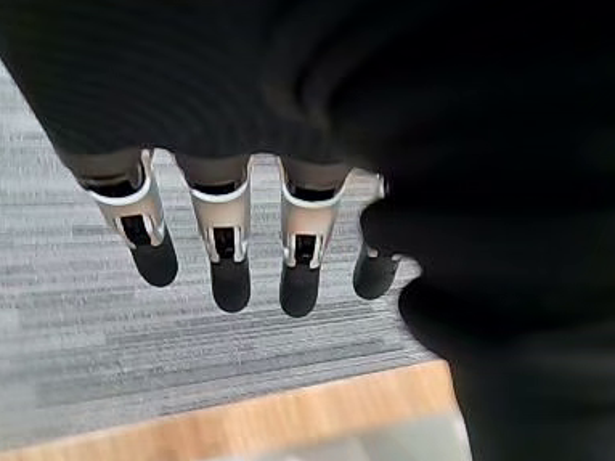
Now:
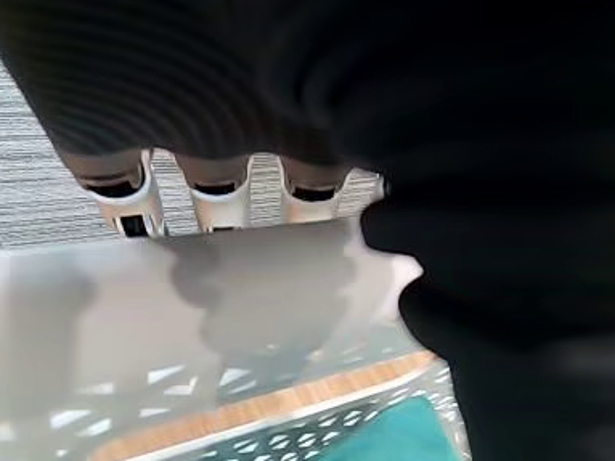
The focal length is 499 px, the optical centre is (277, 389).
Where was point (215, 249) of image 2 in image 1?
moved
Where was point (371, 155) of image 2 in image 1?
on the gripper
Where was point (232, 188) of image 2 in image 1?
on the gripper
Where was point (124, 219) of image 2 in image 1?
on the gripper
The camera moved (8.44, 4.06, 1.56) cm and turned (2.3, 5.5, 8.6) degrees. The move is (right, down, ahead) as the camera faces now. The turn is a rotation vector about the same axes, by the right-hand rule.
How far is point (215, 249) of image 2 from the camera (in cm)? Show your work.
In image 1: it moved, so can't triangulate
Depth ~ 8.7 cm
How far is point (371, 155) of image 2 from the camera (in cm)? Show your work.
In image 1: it moves with the camera, so can't triangulate
Depth ~ 5.5 cm
